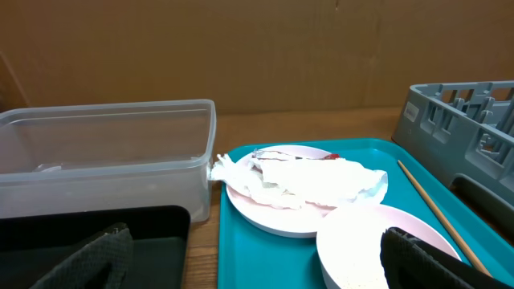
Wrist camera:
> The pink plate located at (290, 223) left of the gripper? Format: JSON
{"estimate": false}
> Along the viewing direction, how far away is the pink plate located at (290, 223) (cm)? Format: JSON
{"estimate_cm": 30.6}
